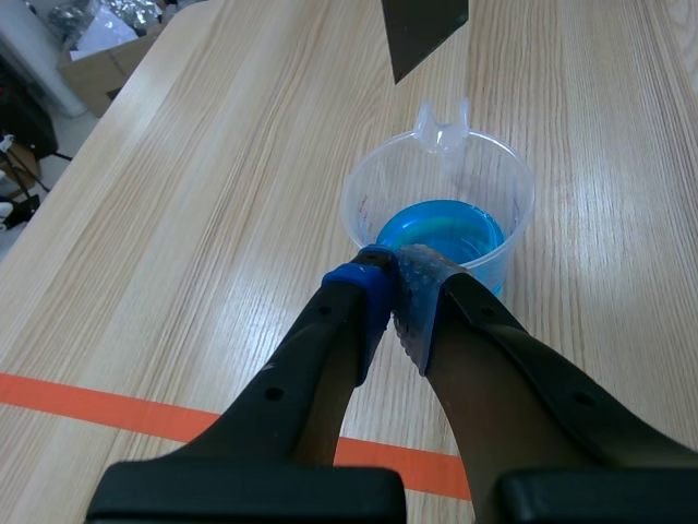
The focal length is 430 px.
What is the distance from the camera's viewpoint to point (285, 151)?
389mm

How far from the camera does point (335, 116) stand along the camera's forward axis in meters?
0.399

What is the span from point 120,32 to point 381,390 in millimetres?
2175

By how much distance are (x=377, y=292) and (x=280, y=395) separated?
47mm

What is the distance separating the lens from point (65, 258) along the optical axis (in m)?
0.376

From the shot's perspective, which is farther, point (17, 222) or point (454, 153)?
point (17, 222)

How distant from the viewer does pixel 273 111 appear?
0.424m

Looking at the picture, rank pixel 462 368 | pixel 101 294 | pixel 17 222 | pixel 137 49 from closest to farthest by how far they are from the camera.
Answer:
pixel 462 368, pixel 101 294, pixel 17 222, pixel 137 49

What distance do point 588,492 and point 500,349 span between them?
0.035m

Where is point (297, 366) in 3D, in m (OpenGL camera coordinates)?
(-0.010, -0.017, -0.074)

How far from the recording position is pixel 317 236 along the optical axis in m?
0.328

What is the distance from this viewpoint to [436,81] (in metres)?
0.395

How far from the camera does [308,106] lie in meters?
0.416

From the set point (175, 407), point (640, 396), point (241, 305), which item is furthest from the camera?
point (241, 305)

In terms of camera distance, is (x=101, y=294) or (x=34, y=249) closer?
(x=101, y=294)

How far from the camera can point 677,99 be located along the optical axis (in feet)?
1.061

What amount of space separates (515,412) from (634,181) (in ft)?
0.948

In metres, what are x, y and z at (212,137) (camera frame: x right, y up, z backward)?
(-0.139, 0.132, -0.423)

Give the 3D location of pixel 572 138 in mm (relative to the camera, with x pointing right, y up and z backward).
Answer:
(168, 101, -326)

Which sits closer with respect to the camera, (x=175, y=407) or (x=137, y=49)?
(x=175, y=407)

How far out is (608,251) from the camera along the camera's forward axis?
0.888 feet

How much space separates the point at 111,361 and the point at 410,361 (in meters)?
0.214

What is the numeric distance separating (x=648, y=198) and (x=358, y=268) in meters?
0.268
